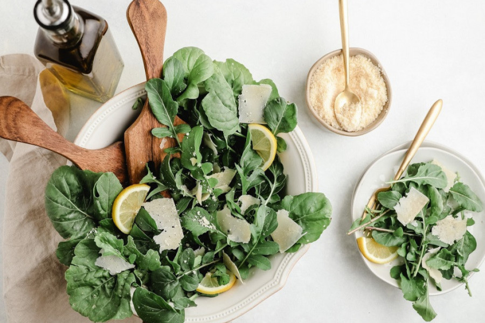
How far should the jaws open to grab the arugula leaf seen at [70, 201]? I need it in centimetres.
Just about 5.2 cm.

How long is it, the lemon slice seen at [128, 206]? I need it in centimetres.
5.4 cm.

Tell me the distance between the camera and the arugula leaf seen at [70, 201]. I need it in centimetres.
Depth: 65.5 cm.

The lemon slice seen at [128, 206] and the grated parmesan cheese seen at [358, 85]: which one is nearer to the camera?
the lemon slice

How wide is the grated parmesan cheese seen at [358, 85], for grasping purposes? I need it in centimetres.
Probably around 9.8 cm.

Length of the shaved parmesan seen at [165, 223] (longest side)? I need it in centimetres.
Looks like 5.8 cm.

